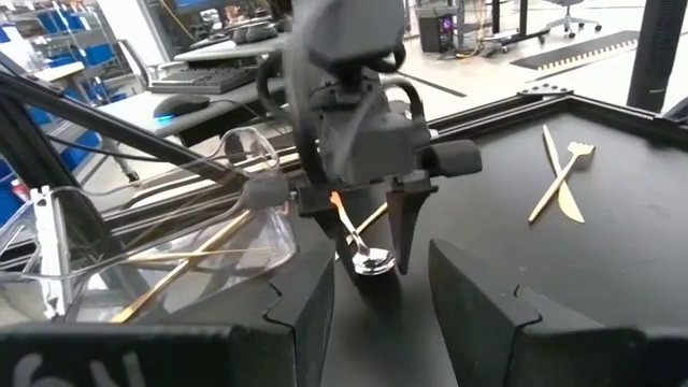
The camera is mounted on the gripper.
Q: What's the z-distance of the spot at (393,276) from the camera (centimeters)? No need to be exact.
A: Around 32 centimeters.
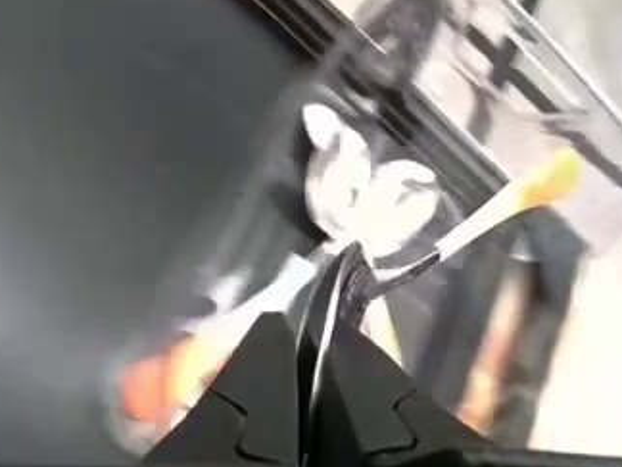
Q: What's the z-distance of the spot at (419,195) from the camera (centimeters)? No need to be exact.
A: Around 37 centimeters.
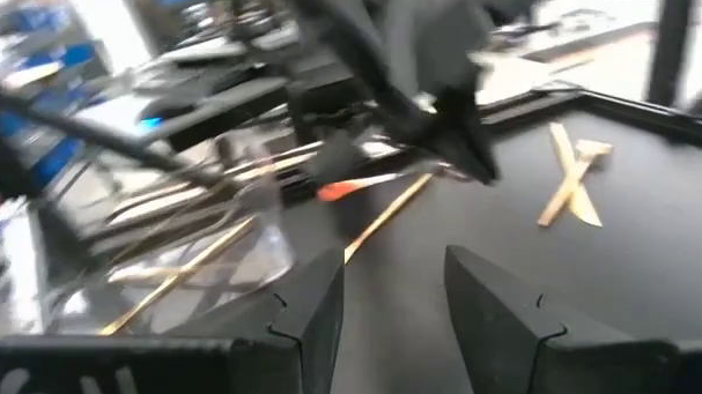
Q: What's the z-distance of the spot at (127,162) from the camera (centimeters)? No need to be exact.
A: Around 42 centimeters.
